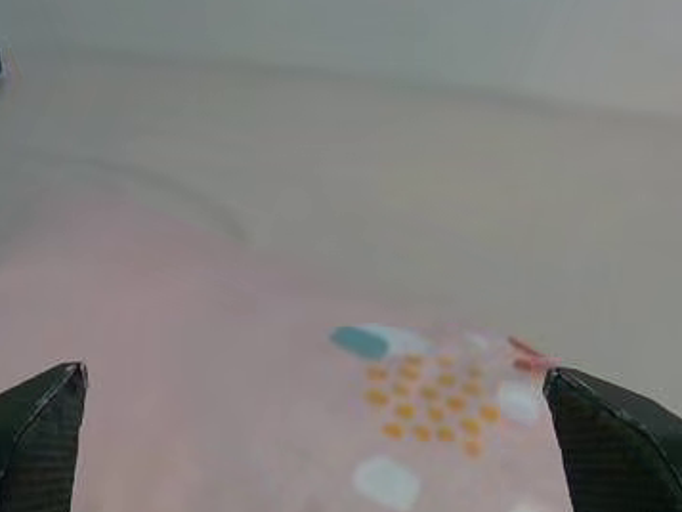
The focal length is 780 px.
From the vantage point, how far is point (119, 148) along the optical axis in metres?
0.748

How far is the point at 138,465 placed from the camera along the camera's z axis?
290 mm

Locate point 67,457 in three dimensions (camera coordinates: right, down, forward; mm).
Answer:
(-36, 27, 100)

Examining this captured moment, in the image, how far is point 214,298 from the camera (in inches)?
14.02

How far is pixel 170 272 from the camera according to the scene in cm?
37.0

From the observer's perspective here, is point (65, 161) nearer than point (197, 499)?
No

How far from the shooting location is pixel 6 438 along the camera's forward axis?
0.082 m

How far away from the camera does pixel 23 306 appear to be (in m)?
0.352

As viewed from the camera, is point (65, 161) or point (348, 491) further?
point (65, 161)

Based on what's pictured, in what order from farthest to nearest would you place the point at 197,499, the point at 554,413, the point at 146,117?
the point at 146,117
the point at 197,499
the point at 554,413

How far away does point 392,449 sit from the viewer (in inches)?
11.75

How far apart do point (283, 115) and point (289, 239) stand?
0.581 feet

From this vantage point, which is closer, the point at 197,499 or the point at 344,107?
the point at 197,499

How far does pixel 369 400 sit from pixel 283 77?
0.565 meters

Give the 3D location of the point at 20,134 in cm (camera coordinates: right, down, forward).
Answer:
(-32.3, -12.2, 76.3)

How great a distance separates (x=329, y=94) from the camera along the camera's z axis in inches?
31.68

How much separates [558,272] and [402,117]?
23.7cm

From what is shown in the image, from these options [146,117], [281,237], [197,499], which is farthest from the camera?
[146,117]

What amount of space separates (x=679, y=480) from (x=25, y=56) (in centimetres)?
88.3

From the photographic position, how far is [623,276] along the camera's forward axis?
641mm

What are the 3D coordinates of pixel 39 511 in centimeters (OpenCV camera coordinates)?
(-3.4, 2.9, 8.5)

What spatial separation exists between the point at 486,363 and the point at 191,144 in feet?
1.577

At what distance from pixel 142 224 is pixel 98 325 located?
0.087m
